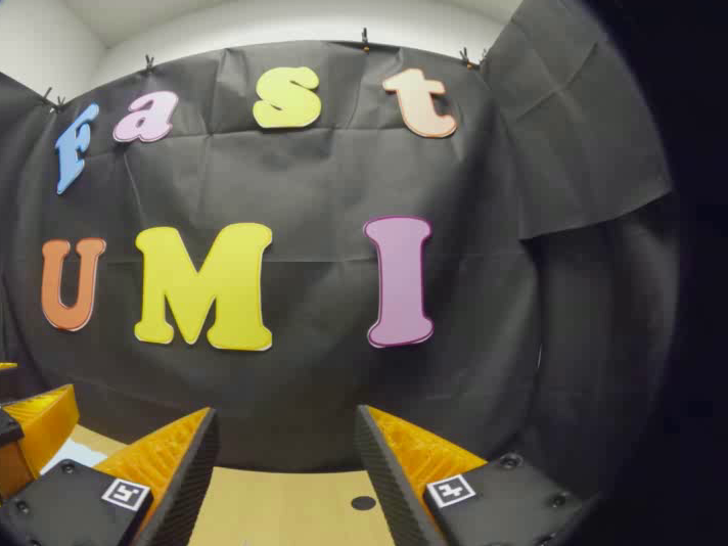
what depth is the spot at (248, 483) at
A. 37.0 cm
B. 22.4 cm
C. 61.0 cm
C. 61.0 cm
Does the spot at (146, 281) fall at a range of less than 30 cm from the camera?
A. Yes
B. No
B. No
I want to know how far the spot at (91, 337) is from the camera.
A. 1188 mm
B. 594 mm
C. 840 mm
B. 594 mm
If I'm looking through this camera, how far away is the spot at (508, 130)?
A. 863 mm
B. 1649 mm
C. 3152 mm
A. 863 mm
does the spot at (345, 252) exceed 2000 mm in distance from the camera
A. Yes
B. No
B. No
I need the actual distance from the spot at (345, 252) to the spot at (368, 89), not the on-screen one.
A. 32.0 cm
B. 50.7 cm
B. 50.7 cm
